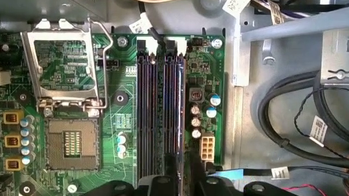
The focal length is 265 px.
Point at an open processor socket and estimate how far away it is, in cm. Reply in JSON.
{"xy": [70, 143], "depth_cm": 20.7}
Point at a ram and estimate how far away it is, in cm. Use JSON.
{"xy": [181, 118], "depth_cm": 19.1}
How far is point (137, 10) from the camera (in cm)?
20.8
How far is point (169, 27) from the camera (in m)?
0.21
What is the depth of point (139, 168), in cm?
20.6
